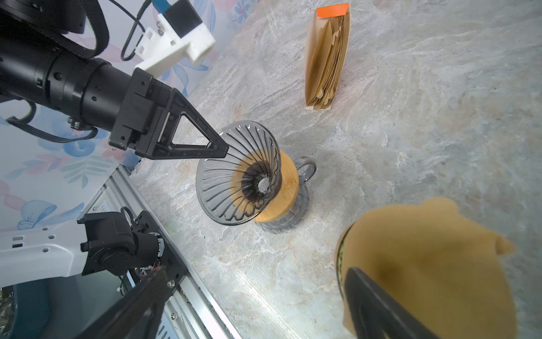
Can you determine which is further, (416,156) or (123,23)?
(123,23)

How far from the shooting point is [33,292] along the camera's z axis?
1.506 feet

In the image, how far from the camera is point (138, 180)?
0.532 metres

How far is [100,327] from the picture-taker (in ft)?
0.199

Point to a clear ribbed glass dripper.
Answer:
(237, 176)

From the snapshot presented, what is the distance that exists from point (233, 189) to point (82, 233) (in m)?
0.249

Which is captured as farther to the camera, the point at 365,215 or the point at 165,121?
the point at 165,121

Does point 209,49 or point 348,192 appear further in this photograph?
point 348,192

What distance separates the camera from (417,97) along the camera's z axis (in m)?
0.329

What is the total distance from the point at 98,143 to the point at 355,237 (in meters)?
0.650

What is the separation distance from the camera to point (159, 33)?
0.201 meters

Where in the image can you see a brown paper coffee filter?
(425, 263)

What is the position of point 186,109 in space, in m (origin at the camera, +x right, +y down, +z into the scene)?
(-0.070, -0.055, 0.187)

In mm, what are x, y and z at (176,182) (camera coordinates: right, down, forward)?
(-202, 30, 474)

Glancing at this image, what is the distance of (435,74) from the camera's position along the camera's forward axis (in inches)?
13.00

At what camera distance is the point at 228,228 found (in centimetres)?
37.9

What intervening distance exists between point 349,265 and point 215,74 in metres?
0.577

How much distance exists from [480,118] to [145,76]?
447 mm

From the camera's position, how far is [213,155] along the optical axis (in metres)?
0.218
